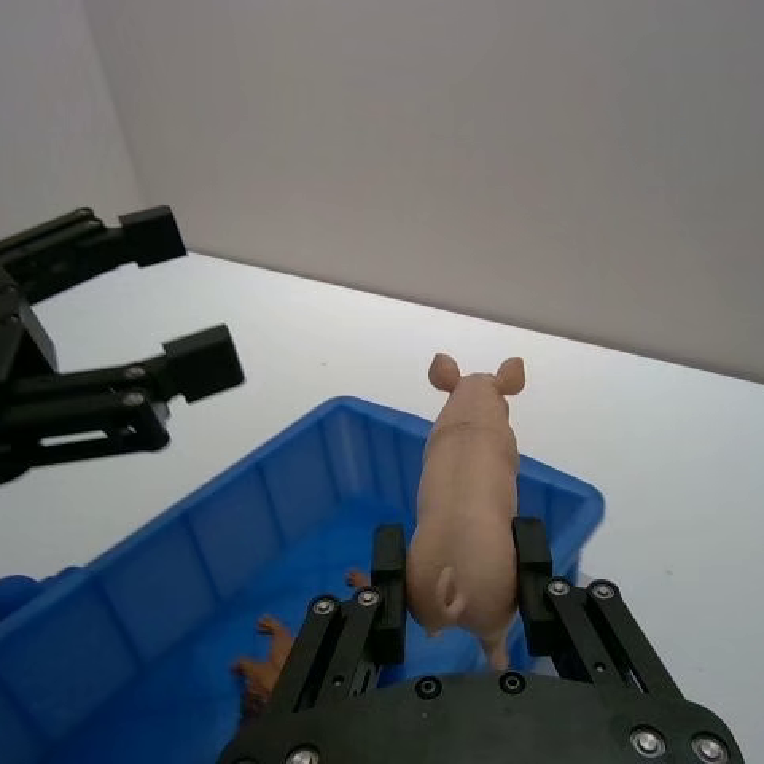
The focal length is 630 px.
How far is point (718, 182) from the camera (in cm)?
44.3
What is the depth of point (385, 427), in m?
0.364
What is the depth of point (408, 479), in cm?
37.5
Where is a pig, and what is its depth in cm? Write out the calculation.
Position in the image: (468, 486)
Opposite edges: (418, 508), (517, 512)
Apparent size = √((517 - 418)² + (512 - 508)²) = 99 px
True size ≈ 2.7 cm
Depth = focal length · true size / apparent size = 630 · 2.7 / 99 = 17.2 cm
